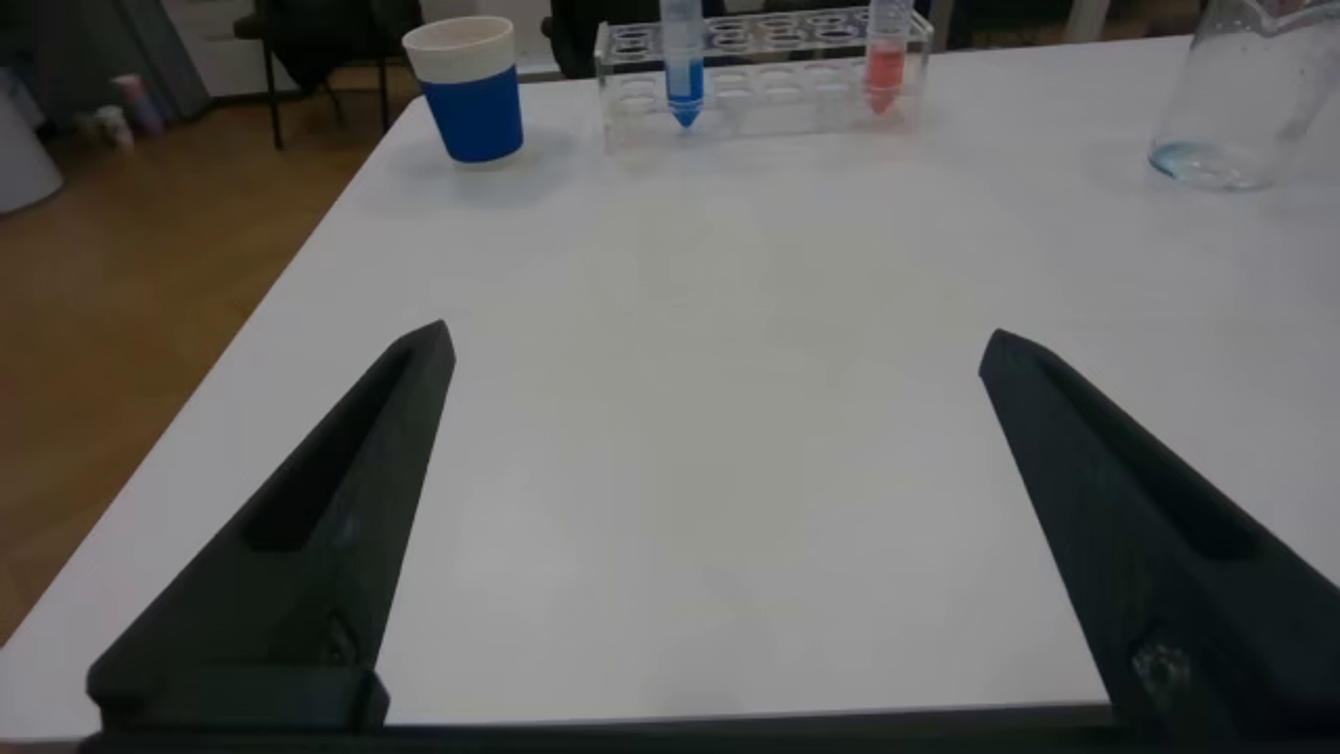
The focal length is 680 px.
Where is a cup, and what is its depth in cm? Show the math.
Pixel: (457, 49)
Endpoints: (423, 93), (517, 86)
Size in the image = √((517 - 423)² + (93 - 86)²) = 94 px
Real size ≈ 6.5 cm
Distance = focal length × real size / size in the image = 680 × 6.5 / 94 = 47.0 cm
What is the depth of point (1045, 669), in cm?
21.6
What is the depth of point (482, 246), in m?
0.427
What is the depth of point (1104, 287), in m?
0.355
